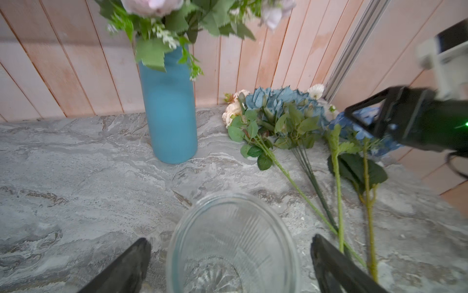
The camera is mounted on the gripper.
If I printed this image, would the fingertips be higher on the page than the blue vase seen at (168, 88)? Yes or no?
no
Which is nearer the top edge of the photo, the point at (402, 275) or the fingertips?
the fingertips
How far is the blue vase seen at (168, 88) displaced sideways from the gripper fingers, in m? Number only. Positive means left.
+0.091
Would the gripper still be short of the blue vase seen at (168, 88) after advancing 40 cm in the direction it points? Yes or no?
no
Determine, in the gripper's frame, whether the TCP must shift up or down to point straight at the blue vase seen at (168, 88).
up
